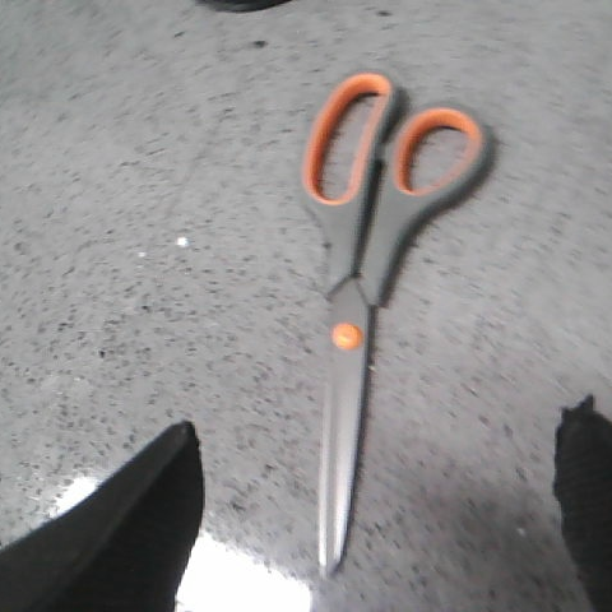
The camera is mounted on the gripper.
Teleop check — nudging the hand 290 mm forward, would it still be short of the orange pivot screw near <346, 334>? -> No.
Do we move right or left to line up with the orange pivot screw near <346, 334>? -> Left.
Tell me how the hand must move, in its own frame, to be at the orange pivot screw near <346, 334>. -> Left: 13 mm, down: 27 mm, forward: 117 mm.
